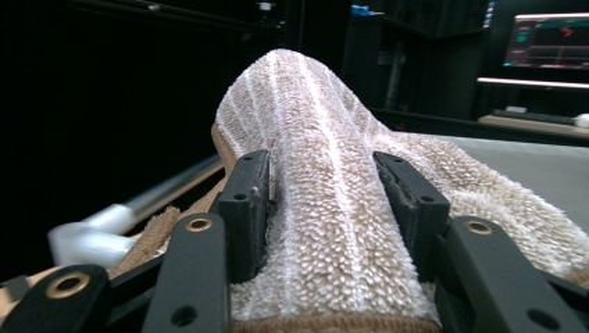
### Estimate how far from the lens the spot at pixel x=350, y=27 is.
1.41 meters

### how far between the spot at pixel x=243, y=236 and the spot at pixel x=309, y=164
0.03 meters

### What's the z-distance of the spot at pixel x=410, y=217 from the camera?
0.07 meters

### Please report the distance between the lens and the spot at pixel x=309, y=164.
0.09 meters

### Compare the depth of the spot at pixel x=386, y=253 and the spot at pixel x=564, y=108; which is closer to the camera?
The spot at pixel x=386, y=253

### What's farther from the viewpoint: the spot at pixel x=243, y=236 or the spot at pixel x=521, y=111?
The spot at pixel x=521, y=111

